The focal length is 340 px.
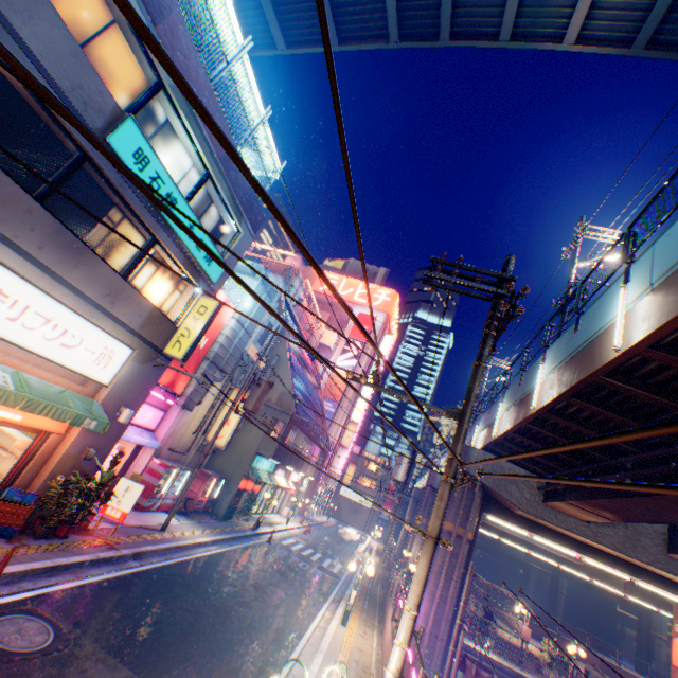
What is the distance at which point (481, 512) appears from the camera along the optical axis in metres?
18.8

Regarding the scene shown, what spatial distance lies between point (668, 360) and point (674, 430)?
336 inches

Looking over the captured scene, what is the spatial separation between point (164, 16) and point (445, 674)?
21.0 m

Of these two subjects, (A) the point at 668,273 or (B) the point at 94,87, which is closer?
(A) the point at 668,273

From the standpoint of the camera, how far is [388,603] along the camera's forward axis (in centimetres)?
1521

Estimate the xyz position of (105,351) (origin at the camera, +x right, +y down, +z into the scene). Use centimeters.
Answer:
(-677, 35, 982)

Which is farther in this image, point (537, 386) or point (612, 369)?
point (537, 386)

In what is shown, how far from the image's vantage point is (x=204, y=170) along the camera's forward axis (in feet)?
37.2

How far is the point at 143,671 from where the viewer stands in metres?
6.49

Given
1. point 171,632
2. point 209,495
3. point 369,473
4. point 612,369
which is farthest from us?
point 369,473

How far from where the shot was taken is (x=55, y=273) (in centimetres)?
789

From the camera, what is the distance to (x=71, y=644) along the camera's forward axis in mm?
6312

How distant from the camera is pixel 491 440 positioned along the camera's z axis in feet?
56.0

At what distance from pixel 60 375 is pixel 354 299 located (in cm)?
4394

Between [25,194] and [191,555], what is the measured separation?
12895 millimetres

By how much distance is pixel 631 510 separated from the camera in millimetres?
12430

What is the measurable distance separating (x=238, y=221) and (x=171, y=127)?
3.76 m

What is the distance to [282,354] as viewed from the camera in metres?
24.7

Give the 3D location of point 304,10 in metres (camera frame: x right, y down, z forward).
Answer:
(-1.83, -17.45, 17.98)

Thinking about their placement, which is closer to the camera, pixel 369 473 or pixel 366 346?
pixel 366 346

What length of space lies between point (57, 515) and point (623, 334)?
1499cm

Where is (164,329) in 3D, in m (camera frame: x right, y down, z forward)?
(-5.90, -0.31, 11.48)

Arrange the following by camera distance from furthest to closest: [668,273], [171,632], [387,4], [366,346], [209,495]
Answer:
1. [366,346]
2. [209,495]
3. [387,4]
4. [171,632]
5. [668,273]
